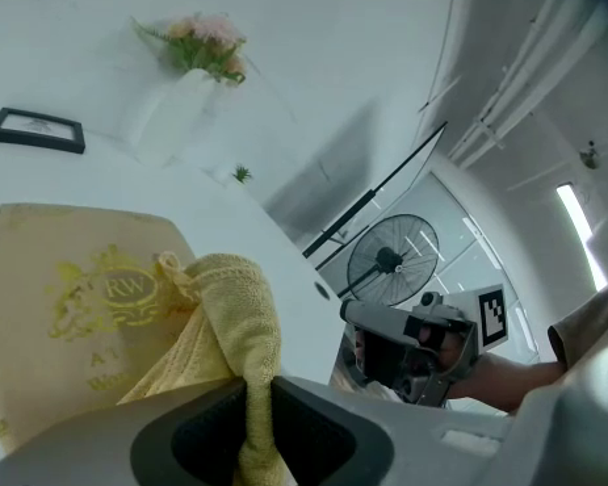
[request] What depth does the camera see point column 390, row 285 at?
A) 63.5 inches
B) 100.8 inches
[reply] A
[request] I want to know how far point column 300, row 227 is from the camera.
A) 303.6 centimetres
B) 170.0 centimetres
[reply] B
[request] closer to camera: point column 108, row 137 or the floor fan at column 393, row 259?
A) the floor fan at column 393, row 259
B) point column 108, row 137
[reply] B
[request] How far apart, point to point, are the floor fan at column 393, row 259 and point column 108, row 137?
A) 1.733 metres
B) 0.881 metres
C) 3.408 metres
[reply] A
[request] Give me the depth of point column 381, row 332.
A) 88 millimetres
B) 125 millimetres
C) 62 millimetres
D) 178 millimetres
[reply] D
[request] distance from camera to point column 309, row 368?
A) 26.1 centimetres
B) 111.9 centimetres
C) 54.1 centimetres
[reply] A
